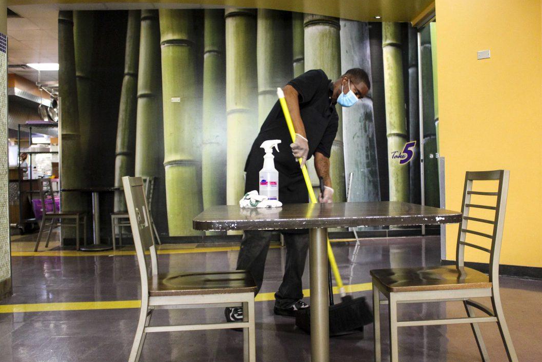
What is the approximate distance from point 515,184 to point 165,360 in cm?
310

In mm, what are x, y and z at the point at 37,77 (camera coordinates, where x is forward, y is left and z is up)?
(11080, 5209, 2315)

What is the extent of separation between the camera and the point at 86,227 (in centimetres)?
642

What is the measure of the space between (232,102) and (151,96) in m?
1.05

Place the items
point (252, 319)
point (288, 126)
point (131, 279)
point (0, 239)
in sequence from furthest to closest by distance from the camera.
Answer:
point (131, 279) → point (0, 239) → point (288, 126) → point (252, 319)

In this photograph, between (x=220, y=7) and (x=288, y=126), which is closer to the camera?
(x=288, y=126)

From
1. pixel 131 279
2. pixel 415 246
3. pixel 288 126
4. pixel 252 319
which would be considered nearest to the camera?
pixel 252 319

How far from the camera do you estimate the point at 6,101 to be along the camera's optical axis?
3656 millimetres

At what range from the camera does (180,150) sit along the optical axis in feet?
20.9

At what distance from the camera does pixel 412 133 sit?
6.61 metres

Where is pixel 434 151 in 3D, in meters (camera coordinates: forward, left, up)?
(6.64, -2.23, 0.41)

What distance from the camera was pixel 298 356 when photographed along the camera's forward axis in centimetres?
225

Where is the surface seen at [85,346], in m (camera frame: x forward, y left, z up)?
(2.48, 0.93, -0.83)

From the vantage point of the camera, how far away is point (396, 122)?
258 inches

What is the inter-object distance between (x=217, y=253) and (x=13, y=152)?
26.3 feet

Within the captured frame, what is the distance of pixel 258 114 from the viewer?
634 cm

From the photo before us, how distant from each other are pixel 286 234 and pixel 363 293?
1.05 m

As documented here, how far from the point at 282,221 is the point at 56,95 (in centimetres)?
1029

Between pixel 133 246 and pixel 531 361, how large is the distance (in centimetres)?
526

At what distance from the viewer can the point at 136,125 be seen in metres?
6.42

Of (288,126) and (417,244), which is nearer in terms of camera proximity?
(288,126)

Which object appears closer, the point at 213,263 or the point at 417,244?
the point at 213,263

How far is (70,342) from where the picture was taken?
2546mm
